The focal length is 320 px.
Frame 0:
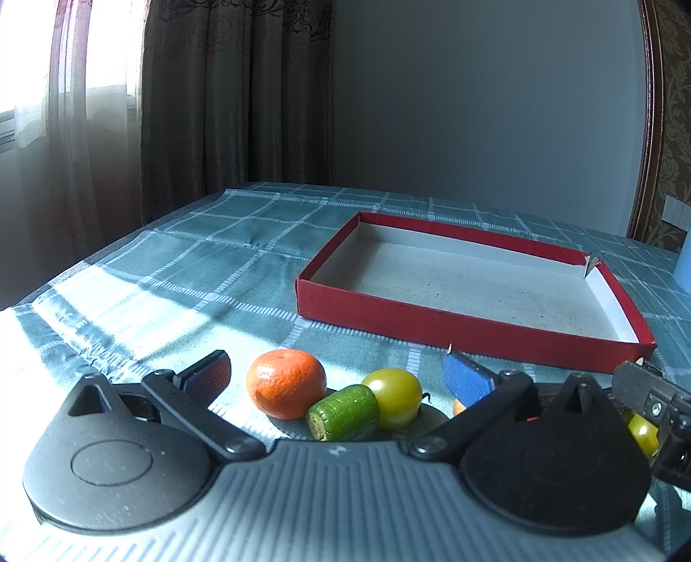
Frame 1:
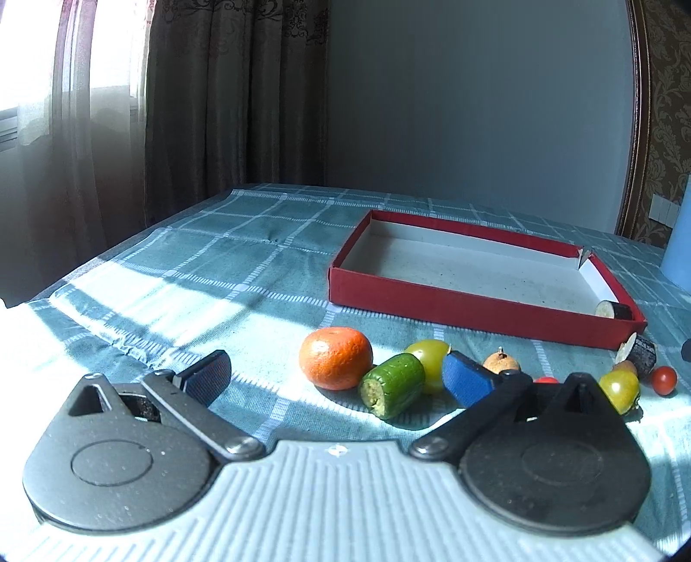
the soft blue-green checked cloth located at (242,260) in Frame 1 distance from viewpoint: 0.339 m
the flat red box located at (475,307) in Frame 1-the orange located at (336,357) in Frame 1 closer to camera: the orange
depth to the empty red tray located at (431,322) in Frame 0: 0.213 m
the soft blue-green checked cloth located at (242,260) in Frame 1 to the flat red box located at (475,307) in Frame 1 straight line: 0.239 m
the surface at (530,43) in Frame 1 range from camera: 0.780 m
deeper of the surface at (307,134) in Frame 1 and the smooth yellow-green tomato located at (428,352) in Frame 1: the surface at (307,134) in Frame 1
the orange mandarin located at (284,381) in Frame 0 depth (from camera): 0.154 m
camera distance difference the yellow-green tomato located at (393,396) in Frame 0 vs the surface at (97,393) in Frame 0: 0.080 m
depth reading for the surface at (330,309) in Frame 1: 0.268 m
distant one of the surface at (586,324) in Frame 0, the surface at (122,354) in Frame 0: the surface at (586,324) in Frame 0
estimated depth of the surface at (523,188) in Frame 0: 0.994 m
